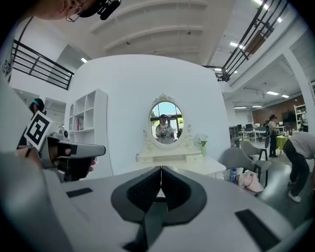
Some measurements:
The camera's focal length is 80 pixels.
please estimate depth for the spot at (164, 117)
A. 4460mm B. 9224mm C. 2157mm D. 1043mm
D
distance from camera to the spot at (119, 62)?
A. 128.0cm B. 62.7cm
A
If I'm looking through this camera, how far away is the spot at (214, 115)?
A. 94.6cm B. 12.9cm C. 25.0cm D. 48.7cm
A
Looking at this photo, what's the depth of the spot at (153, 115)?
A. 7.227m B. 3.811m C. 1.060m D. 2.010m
C
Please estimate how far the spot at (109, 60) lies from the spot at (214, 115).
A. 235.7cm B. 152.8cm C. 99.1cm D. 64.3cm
A
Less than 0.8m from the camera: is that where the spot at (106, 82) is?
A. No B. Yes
A
